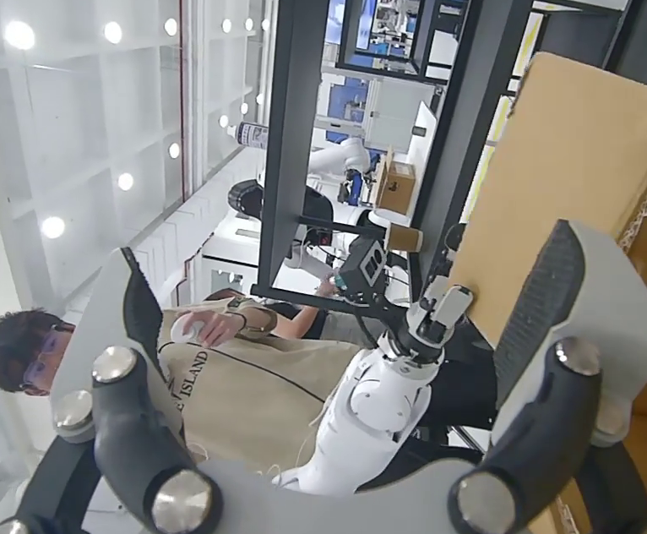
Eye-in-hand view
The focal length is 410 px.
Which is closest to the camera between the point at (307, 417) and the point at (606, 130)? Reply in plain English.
The point at (606, 130), by the look of it.

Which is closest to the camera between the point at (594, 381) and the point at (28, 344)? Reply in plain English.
The point at (594, 381), by the look of it.

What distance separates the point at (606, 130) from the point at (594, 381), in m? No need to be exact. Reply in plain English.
About 0.21 meters.

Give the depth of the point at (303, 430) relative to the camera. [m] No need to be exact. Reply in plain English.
About 0.91 meters from the camera.

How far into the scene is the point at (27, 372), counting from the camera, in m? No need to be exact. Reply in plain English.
The camera is 0.98 meters from the point at (27, 372).

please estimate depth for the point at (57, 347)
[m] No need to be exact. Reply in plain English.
Close to 1.01 meters.

